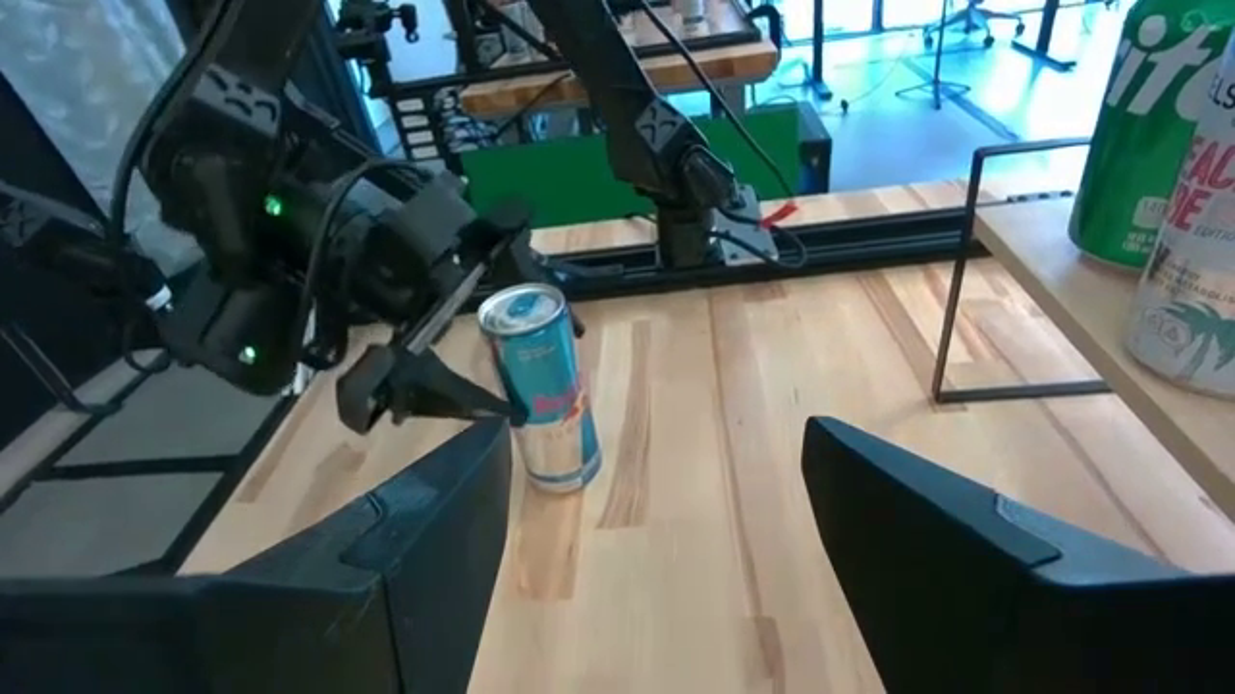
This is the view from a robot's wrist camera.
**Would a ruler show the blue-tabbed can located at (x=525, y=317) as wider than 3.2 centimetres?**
yep

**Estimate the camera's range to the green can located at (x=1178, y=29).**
The green can located at (x=1178, y=29) lies at roughly 22.4 centimetres from the camera.

